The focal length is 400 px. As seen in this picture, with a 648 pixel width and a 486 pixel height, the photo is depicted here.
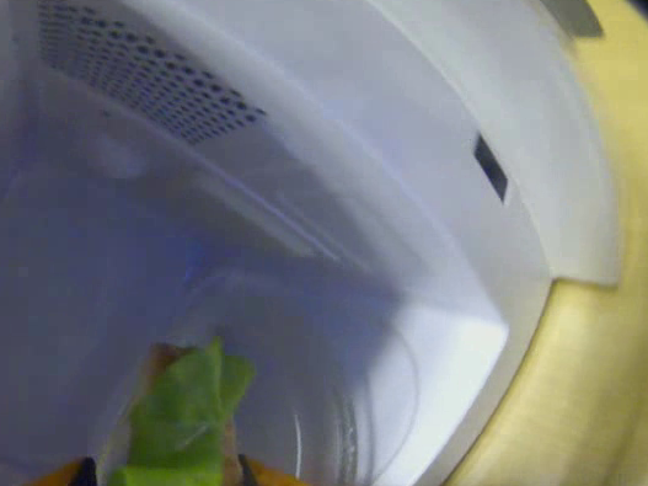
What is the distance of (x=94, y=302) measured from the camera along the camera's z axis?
28.3cm

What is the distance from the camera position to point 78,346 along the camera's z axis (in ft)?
0.898

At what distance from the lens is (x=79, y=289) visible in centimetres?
27.8

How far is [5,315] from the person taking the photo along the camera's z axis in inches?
9.44

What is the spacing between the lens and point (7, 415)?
0.225 meters

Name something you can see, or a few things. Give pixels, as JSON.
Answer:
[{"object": "glass turntable", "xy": [351, 385]}, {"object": "sandwich", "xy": [177, 471]}]
